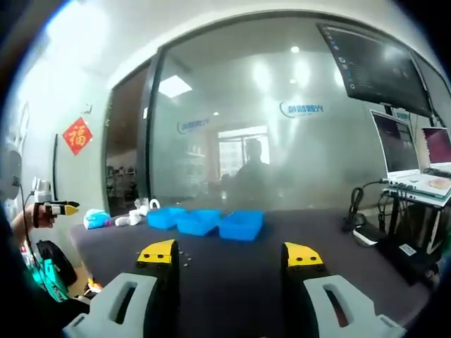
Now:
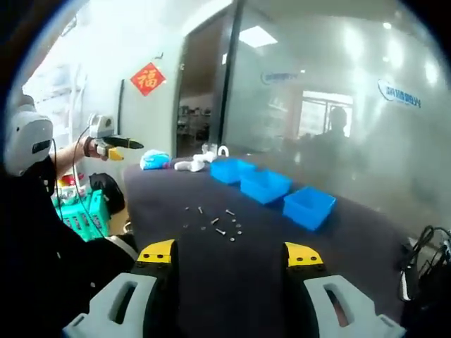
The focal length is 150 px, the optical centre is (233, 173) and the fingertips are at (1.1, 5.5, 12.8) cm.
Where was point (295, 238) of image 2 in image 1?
[238, 250]
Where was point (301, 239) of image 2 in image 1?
[243, 249]
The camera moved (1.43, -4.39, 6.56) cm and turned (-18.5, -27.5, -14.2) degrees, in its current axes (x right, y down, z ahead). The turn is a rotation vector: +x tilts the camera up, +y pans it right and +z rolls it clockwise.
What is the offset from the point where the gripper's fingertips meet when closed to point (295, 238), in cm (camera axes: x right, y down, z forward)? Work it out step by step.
In image 1: (238, 250)
Lens distortion: noticeable, but triangulation still works here
With the camera's turn undone = (238, 250) rotated by (18.5, 27.5, 14.2) degrees = (298, 208)
Parallax in y = 208 - 238 = -30 px
Pixels from centre = 208 - 173 = 35 px
Depth = (focal length · move down - pixels from centre · move ahead) / parallax = (150 · (-4.39) - 35 · 6.56) / (-30) = (-658.5 - 229.6) / (-30) = -888.1 / (-30) = 29.6 cm
Right of the camera ≈ 14.1 cm
Down from the camera ≈ 14.6 cm
Offset = (right, down, depth) - fingertips = (14.1, 14.6, 29.6) - (1.1, 5.5, 12.8) = (13.0, 9.1, 16.8) cm
Is that point where the fingertips would close? no
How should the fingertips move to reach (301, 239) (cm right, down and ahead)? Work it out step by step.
In image 1: (243, 249)
Lens distortion: too large to triangulate
Estimated depth ≈ 29.5 cm
Right of the camera ≈ 15.6 cm
Down from the camera ≈ 15.2 cm
Offset = (right, down, depth) - fingertips = (15.6, 15.2, 29.5) - (1.1, 5.5, 12.8) = (14.5, 9.7, 16.7) cm
Is that point where the fingertips would close? no
